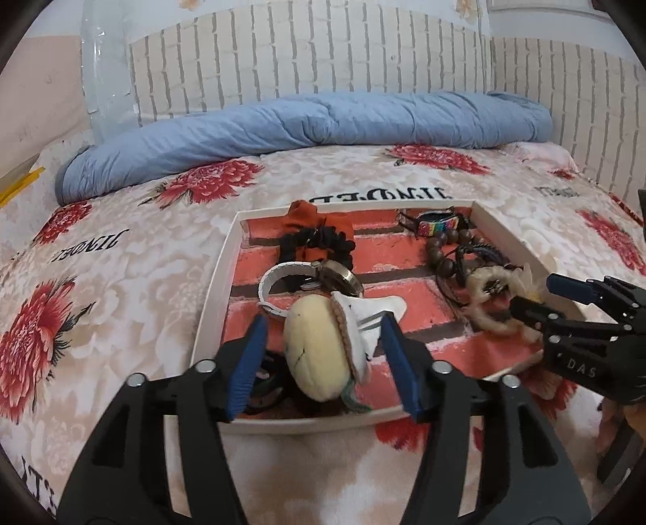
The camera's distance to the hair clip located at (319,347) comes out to 10 cm.
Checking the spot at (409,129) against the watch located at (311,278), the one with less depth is the watch located at (311,278).
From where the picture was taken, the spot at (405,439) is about 12 cm away.
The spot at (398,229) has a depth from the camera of 30 cm.
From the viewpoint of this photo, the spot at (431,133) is 64 cm away.
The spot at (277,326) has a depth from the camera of 19 cm.
